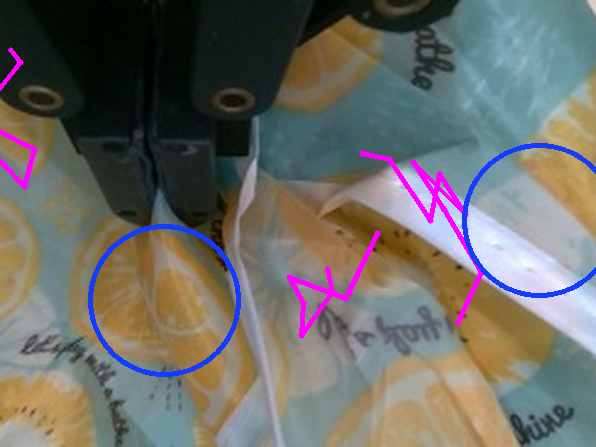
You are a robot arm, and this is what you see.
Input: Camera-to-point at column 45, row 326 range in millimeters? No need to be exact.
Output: 147
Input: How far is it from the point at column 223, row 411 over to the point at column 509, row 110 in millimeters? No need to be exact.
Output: 87
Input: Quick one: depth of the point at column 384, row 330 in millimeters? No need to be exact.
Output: 124
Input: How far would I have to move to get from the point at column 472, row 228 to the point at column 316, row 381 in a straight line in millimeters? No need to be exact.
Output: 48
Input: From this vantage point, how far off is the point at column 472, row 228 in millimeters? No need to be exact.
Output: 113
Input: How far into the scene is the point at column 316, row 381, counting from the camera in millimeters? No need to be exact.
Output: 123
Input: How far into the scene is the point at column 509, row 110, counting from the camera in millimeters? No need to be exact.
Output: 109
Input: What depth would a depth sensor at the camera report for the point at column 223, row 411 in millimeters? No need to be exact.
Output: 118
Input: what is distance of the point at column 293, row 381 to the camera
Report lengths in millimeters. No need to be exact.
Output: 121
